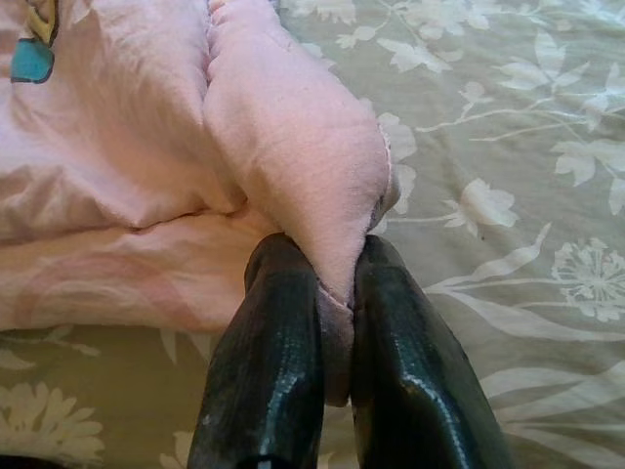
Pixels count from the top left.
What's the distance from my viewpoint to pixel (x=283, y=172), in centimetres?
I'd estimate 8.5 centimetres.

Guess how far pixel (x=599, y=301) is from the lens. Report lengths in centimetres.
The depth is 26.2 centimetres.

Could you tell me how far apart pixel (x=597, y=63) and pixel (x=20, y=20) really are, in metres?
About 0.455 metres, straight-line.

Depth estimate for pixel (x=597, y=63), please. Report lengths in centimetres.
Its depth is about 33.3 centimetres.

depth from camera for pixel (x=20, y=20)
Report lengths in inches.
10.3 inches.

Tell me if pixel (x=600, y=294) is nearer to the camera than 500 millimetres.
yes

